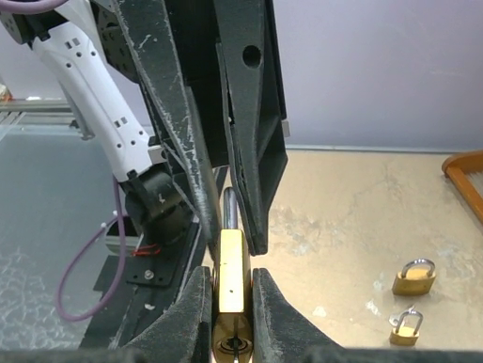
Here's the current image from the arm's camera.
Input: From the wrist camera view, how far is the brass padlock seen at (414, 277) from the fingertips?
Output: The brass padlock seen at (414, 277) is 437 mm away.
